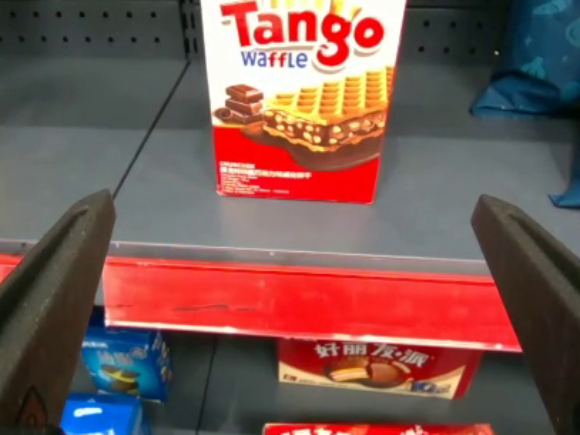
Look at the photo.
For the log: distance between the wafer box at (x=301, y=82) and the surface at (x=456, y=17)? ~29.6 cm
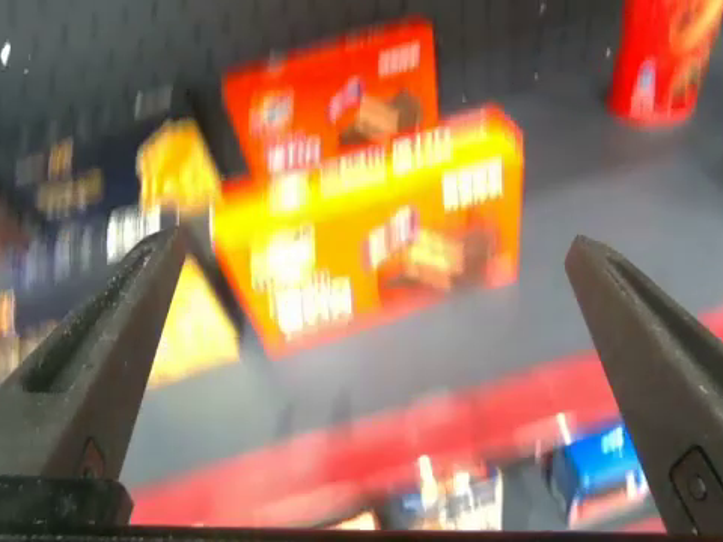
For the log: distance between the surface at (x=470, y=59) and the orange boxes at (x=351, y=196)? ~28.0 cm
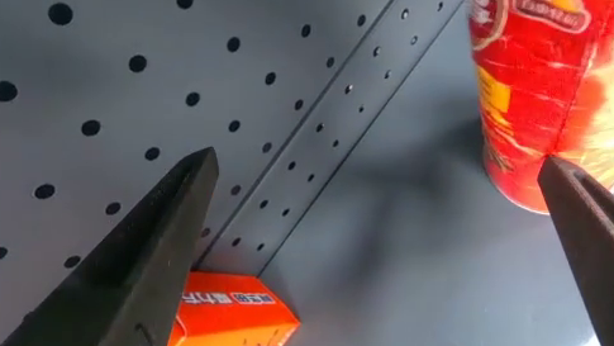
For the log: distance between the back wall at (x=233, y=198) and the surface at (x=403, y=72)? ~12.5 cm
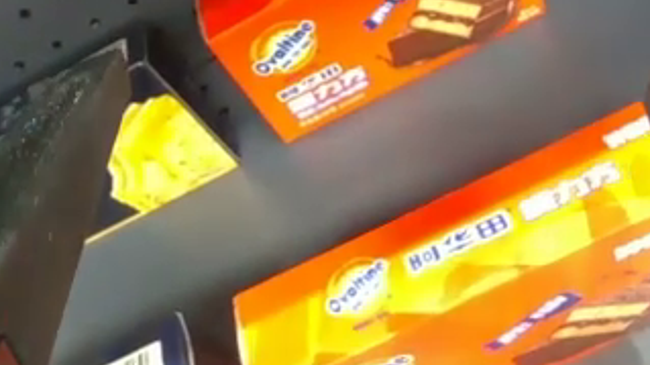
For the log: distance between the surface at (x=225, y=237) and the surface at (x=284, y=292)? ~16.8 cm
